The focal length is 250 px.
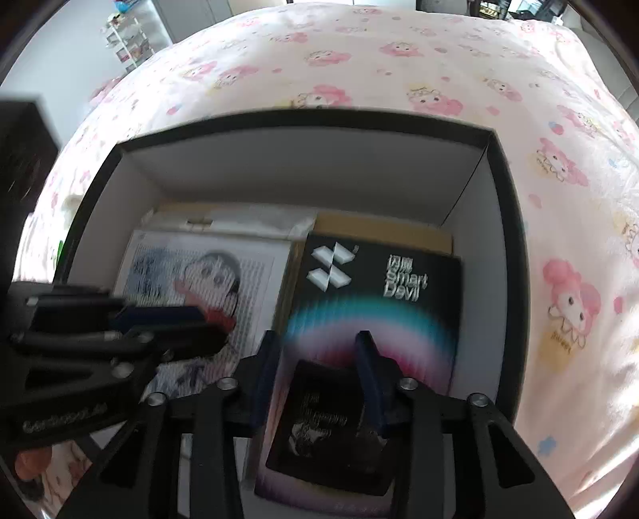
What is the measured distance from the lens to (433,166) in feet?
0.417

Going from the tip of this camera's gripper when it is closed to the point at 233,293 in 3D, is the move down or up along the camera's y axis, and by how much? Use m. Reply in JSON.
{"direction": "up", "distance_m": 0.023}

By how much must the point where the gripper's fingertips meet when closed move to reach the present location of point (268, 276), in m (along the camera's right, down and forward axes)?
(-0.032, -0.033, 0.025)

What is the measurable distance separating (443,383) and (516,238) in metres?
0.090

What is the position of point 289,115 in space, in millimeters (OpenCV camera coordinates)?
(-15, -86, 116)

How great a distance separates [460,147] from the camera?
10.7 cm

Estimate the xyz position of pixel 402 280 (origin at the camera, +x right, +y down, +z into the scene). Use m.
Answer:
(0.050, 0.005, 0.139)

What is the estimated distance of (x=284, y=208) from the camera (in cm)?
18.1

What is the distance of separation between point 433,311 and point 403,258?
3.6cm

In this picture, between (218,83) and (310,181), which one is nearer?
(310,181)

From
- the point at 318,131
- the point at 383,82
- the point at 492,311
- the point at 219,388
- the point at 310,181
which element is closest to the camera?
the point at 219,388

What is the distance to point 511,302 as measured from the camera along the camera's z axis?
79 millimetres

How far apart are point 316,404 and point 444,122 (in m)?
0.168

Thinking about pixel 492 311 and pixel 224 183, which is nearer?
pixel 492 311

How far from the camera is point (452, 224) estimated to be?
164mm

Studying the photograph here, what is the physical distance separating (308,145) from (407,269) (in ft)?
0.311

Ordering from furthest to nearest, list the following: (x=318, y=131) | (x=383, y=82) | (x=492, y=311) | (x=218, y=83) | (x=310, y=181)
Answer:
(x=218, y=83), (x=383, y=82), (x=310, y=181), (x=318, y=131), (x=492, y=311)

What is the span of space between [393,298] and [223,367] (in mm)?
113

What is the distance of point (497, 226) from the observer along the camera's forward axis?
0.096m

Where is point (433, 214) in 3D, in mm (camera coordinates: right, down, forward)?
(89, -44, 171)

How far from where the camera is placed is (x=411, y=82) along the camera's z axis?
10.01 inches

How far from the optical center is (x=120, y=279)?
0.175 meters

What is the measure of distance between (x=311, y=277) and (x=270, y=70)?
0.376 metres

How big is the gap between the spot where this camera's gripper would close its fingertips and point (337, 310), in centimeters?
2.1

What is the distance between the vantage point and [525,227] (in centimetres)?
15.9

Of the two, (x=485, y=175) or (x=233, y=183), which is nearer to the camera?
(x=485, y=175)

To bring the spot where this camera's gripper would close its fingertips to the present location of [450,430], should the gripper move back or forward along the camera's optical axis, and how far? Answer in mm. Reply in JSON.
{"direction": "back", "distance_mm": 70}
